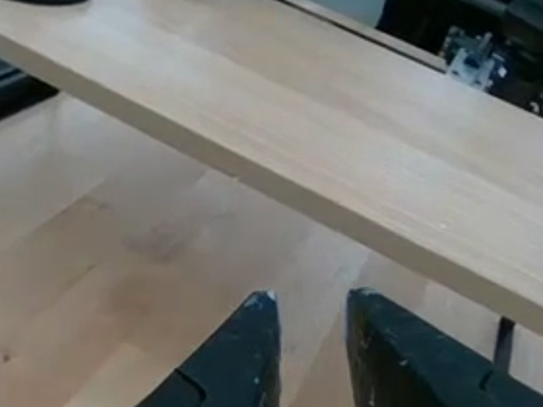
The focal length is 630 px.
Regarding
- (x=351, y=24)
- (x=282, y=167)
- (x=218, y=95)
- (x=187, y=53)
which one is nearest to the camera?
(x=282, y=167)

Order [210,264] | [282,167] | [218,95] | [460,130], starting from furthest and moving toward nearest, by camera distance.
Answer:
[210,264]
[460,130]
[218,95]
[282,167]

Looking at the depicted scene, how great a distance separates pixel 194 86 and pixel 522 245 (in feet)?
0.50

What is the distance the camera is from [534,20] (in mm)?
704

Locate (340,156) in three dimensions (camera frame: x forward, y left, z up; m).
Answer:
(0.268, -0.029, 0.020)

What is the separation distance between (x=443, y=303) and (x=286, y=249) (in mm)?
119

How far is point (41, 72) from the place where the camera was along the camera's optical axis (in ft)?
0.86

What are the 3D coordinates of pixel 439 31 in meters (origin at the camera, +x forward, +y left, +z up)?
(1.072, -0.283, 0.291)

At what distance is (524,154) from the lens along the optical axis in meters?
0.33

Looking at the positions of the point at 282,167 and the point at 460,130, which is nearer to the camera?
the point at 282,167

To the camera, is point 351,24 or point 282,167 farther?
point 351,24

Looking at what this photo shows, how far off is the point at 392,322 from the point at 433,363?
1.4cm

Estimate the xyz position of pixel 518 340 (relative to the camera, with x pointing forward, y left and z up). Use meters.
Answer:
(0.447, -0.174, -0.096)

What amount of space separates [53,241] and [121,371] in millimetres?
104

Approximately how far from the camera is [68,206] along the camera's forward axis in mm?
413

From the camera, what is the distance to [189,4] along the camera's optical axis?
0.36m

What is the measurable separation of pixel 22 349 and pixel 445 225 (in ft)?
0.71

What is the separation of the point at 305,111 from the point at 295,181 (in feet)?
0.20

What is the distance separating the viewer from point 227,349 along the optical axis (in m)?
0.08

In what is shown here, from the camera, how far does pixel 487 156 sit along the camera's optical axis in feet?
1.03

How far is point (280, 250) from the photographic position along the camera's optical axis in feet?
1.46

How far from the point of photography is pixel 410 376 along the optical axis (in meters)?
0.07

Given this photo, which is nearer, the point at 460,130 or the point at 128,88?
the point at 128,88
